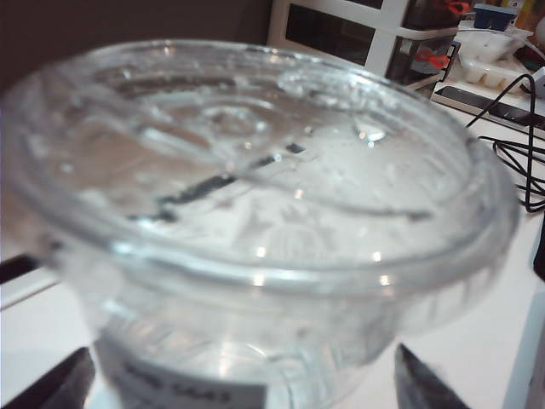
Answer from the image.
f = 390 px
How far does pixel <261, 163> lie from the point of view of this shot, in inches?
about 12.2 in
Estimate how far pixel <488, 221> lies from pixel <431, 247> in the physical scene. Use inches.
about 3.0 in
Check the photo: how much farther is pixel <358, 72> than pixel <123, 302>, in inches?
about 7.5 in
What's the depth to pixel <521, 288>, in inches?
about 9.5 in
